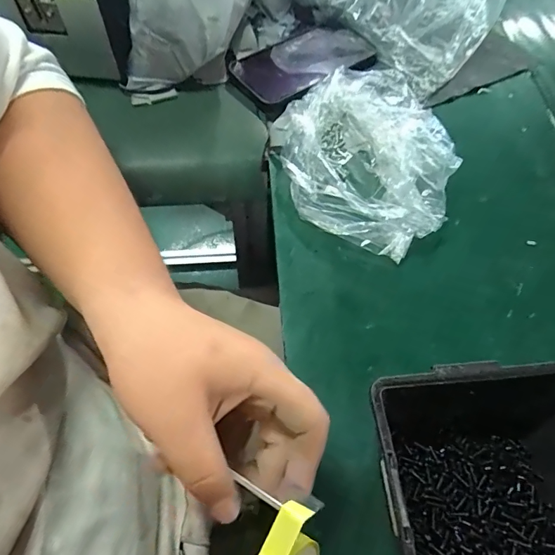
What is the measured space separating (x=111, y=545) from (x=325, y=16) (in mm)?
542

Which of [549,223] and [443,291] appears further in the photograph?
[549,223]

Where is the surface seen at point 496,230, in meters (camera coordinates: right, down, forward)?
(0.184, -0.037, 0.364)

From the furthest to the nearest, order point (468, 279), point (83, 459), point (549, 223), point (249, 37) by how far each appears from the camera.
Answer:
point (249, 37)
point (549, 223)
point (468, 279)
point (83, 459)

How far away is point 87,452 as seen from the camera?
0.859ft

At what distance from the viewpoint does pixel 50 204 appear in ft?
0.842

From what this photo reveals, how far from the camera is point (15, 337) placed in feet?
0.749

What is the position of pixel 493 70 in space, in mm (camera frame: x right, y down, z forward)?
(221, -209, 458)

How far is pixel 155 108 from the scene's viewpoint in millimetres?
427

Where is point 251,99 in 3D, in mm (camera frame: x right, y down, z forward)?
(-25, -169, 422)

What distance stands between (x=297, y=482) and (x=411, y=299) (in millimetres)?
177

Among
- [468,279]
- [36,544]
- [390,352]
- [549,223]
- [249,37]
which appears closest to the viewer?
[36,544]

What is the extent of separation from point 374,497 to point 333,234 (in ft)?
0.642

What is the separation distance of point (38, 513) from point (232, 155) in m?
0.318

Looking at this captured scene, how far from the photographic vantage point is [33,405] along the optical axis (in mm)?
245

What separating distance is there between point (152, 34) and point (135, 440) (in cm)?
35.2

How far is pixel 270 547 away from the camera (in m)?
0.172

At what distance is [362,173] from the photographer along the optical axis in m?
0.385

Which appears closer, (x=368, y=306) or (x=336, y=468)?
(x=336, y=468)

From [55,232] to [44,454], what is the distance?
0.130 meters

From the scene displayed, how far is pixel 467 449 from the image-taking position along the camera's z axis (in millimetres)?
257

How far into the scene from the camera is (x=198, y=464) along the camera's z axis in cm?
18.1

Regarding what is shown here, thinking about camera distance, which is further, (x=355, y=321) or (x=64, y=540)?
(x=355, y=321)
